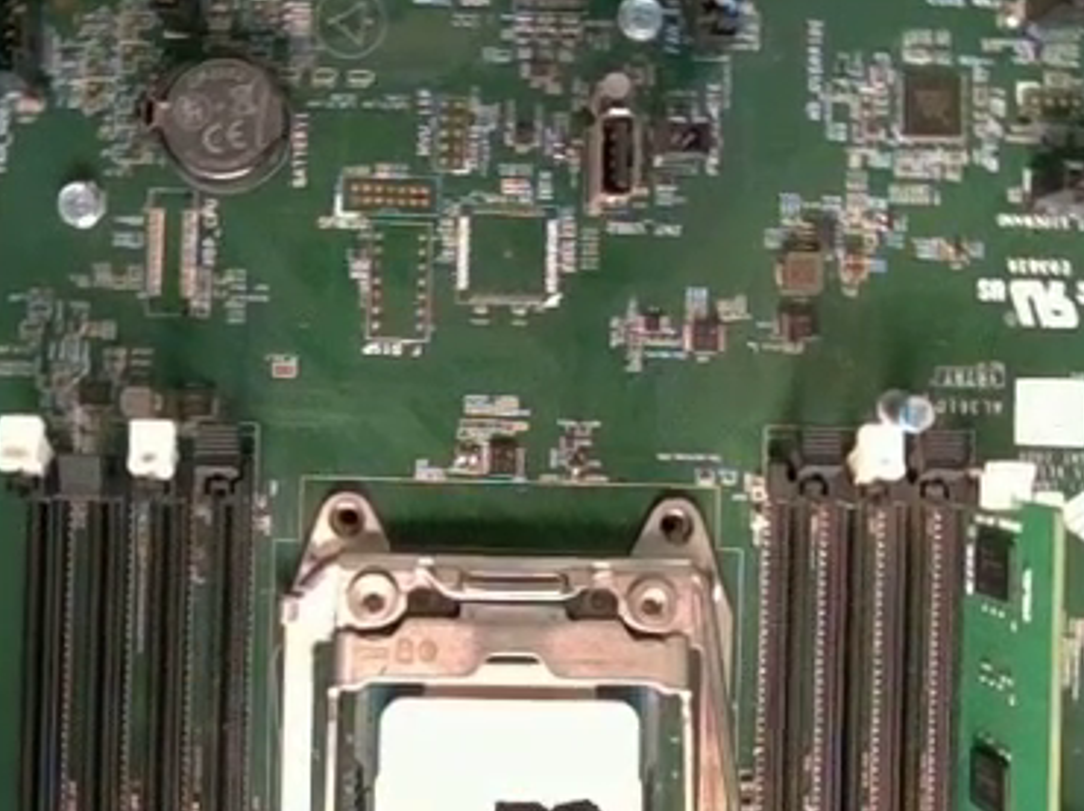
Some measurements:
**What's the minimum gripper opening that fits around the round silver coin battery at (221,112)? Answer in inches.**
0.9 inches

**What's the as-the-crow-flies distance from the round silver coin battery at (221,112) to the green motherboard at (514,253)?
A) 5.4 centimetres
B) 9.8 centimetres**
A) 5.4 centimetres

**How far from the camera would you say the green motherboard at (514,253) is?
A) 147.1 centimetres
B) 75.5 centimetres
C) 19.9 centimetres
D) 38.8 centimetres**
C) 19.9 centimetres

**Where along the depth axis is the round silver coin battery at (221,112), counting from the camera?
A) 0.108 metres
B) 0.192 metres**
B) 0.192 metres

